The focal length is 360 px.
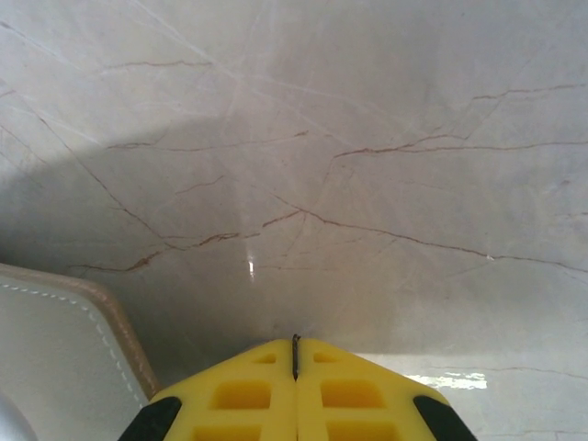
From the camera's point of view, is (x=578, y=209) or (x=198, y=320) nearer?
(x=578, y=209)

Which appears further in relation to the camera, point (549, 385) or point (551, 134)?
point (549, 385)

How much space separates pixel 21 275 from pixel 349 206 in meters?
0.091

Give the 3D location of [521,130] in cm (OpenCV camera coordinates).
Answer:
(4.5, -1.8, 6.9)

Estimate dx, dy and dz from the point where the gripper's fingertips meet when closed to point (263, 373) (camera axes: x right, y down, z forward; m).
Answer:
(-0.007, -0.005, -0.022)

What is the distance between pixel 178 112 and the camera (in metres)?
0.078

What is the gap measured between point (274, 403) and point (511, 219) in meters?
0.061

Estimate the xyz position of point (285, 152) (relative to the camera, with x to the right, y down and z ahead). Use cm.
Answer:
(-0.1, -1.5, 7.8)

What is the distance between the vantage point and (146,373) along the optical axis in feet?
0.353

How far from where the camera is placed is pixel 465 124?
7.0cm

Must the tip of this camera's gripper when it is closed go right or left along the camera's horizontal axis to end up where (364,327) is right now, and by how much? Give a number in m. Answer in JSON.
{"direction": "right", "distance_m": 0.018}

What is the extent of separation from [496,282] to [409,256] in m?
0.021

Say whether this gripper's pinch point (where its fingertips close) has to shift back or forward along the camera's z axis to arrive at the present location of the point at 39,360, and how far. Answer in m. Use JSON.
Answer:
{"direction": "forward", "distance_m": 0.026}

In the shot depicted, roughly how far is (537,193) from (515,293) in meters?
0.025

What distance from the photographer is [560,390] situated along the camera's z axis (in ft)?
0.302

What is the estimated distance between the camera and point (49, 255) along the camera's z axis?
10.0 centimetres

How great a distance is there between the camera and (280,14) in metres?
0.068

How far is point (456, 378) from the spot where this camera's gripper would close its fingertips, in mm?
44

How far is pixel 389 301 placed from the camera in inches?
3.52

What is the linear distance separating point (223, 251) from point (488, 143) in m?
0.064

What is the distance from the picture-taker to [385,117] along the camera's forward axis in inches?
2.84

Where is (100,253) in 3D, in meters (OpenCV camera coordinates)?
(-0.051, 0.008, 0.097)

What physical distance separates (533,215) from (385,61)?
4.5 centimetres

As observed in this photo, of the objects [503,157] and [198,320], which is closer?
[503,157]

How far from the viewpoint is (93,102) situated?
80 mm
